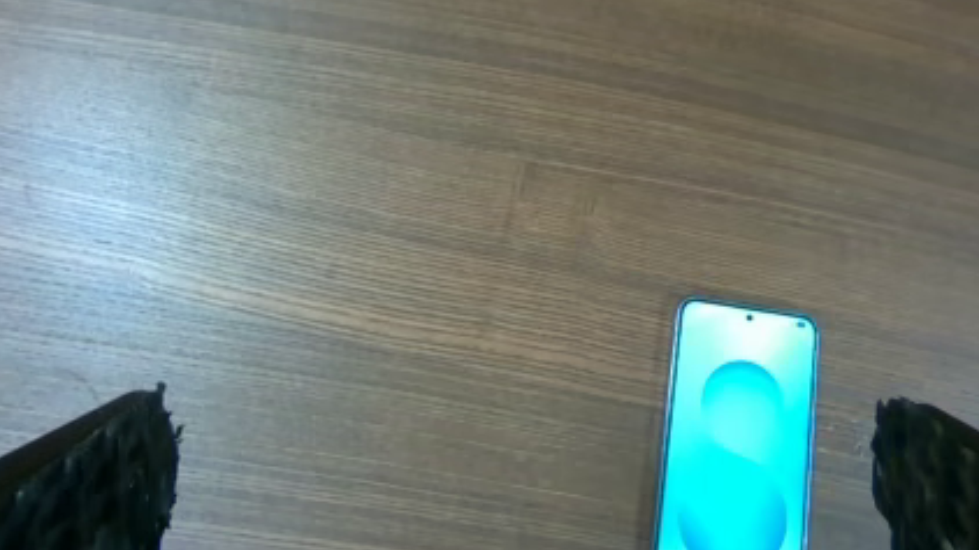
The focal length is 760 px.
The scene depth at the phone @ (741, 391) is 0.355 metres.
Relative to the end effector, the phone @ (741, 391) falls on the right.
